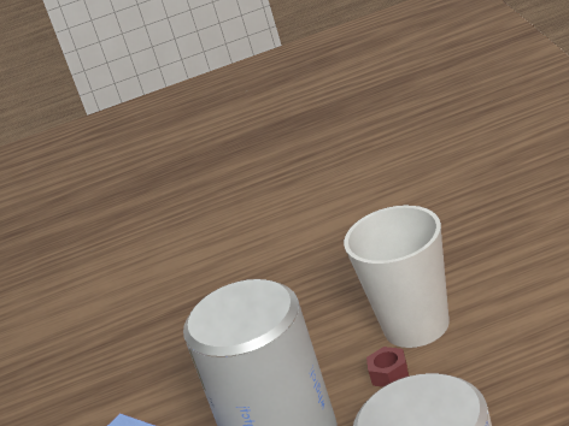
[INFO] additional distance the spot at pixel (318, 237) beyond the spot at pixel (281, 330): 272 millimeters
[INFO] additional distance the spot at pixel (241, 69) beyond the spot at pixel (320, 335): 403 millimeters
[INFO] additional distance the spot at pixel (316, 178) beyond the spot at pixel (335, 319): 174 millimeters
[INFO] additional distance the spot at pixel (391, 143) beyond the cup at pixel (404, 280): 281 millimeters
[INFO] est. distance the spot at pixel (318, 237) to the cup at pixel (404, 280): 196 millimeters
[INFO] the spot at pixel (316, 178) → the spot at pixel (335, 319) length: 205 millimeters
